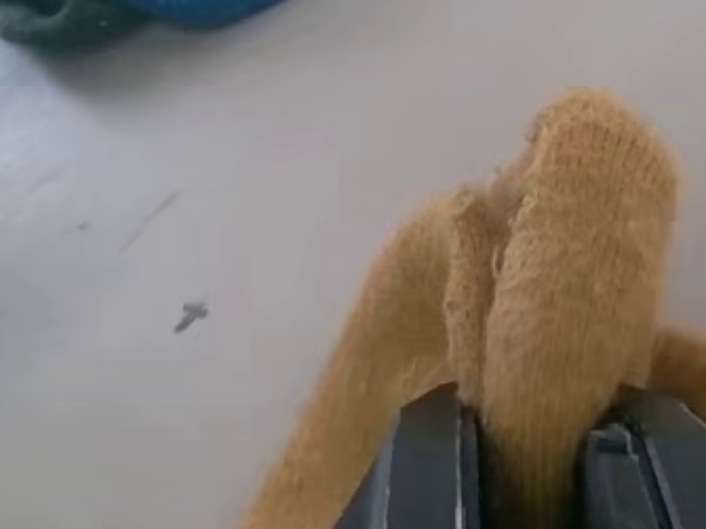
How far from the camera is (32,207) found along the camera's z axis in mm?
237

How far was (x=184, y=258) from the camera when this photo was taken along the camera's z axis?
0.200 metres

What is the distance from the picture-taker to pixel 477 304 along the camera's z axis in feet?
0.284

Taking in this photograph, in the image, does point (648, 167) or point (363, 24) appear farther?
point (363, 24)

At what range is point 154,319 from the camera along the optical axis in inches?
7.60

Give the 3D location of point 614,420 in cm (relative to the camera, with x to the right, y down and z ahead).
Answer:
(2.5, 1.5, 7.6)

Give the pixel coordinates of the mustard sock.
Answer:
(572, 272)

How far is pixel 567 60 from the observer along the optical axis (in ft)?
0.606

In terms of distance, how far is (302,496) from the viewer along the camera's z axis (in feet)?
0.397

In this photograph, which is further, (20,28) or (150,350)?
(20,28)

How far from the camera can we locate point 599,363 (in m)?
0.075

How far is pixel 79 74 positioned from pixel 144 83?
2.8 cm

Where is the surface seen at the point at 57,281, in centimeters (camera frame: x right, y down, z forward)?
(-7.3, 0.5, 21.5)

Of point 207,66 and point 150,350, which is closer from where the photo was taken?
point 150,350

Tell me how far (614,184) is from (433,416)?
2.9 cm

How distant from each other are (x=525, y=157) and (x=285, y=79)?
140mm

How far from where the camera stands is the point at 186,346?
0.184 m
